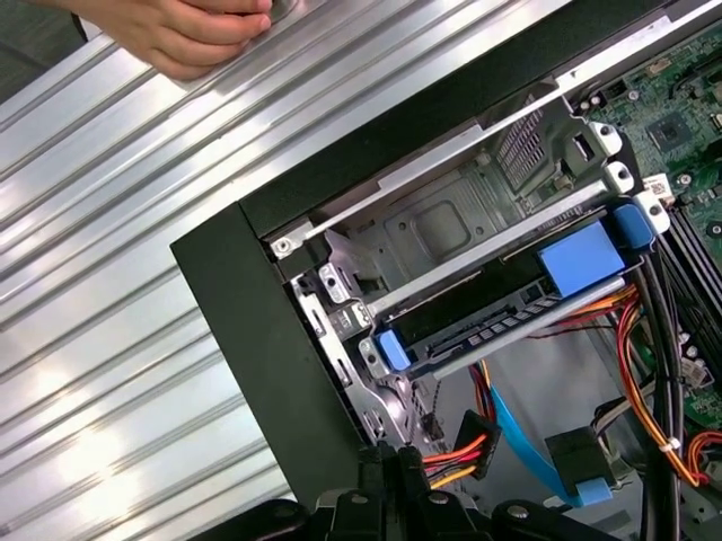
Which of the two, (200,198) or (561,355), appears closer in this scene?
(561,355)

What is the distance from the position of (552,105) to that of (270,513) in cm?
18.1

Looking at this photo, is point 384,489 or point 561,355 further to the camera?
point 561,355

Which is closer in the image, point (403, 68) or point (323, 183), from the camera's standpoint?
point (323, 183)

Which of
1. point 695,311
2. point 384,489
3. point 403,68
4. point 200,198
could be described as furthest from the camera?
point 200,198

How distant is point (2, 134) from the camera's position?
0.391 meters

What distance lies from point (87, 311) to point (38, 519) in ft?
0.614

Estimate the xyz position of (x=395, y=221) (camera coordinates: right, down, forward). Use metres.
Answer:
(0.026, -0.041, 0.337)

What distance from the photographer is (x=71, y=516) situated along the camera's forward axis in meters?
0.381

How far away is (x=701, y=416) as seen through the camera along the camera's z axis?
0.292m

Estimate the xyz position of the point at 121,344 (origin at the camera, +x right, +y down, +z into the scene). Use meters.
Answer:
(-0.204, 0.059, 0.376)

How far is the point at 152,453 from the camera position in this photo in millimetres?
370

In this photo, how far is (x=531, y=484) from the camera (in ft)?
1.063

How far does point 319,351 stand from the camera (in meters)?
0.178

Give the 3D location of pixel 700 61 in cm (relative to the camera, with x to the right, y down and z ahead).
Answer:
(22.5, -14.2, 29.4)

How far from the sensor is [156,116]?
1.215 ft

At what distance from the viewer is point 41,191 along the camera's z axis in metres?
0.387

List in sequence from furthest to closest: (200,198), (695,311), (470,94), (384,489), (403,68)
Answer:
1. (200,198)
2. (403,68)
3. (695,311)
4. (470,94)
5. (384,489)

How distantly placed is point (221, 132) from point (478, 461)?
312 millimetres

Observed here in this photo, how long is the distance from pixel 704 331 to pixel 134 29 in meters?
0.444

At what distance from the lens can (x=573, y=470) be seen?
12.7cm

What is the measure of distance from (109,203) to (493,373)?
1.127ft

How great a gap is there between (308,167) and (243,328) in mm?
69
